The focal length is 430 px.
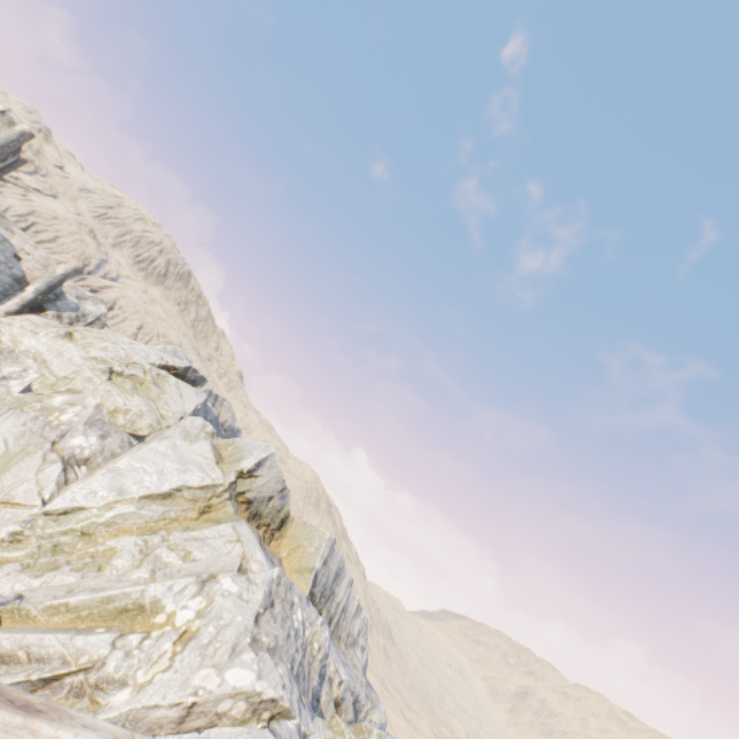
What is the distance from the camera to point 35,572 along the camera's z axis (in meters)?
16.7

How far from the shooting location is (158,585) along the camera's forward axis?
13814 millimetres

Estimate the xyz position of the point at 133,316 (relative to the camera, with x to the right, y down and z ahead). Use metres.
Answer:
(-34.04, -7.69, 62.34)

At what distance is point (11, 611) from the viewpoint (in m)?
13.2

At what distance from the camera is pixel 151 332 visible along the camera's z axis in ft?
210

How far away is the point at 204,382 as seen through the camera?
126 ft

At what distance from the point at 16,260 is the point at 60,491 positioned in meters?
17.8

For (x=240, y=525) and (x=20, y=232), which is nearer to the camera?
(x=240, y=525)

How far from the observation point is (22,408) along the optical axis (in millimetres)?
23812

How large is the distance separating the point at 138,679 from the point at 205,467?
39.5ft

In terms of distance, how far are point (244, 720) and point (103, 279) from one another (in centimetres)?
6981

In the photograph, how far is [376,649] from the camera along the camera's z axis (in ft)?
199

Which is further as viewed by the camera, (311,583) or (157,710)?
(311,583)

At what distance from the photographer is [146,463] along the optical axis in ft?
71.4

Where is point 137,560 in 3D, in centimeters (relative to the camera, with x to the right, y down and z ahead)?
(-963, 787, 1829)

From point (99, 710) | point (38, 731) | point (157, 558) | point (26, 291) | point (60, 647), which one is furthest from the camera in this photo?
point (26, 291)

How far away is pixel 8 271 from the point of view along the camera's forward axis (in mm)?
27868

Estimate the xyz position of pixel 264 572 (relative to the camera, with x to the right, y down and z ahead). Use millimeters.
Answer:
(-3832, 7351, 15959)

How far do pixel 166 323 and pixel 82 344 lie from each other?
162ft

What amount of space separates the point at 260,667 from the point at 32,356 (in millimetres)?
24335

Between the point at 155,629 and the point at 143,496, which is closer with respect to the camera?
the point at 155,629

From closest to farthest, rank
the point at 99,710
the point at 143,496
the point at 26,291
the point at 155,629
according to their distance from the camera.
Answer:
the point at 99,710 → the point at 155,629 → the point at 143,496 → the point at 26,291

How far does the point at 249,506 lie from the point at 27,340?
687 inches
